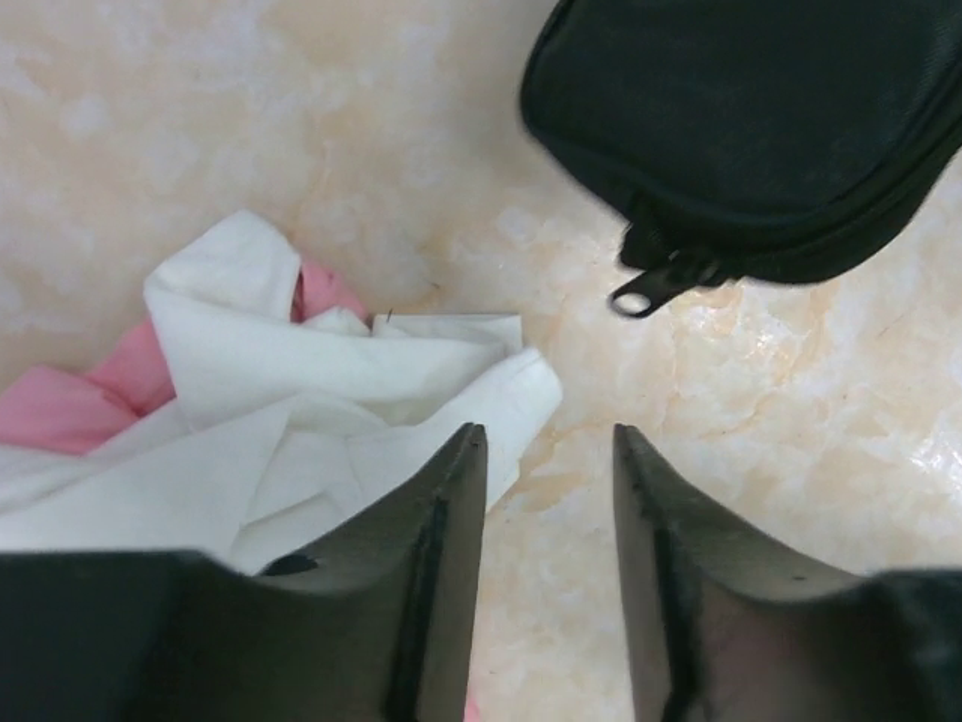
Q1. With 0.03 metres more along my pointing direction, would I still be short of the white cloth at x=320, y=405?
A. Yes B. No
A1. A.

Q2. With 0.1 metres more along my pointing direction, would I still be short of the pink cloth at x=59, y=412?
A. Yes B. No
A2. B.

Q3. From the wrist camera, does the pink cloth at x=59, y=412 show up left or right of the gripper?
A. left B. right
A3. A.

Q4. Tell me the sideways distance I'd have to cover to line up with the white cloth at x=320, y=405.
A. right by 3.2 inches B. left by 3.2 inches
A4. B.

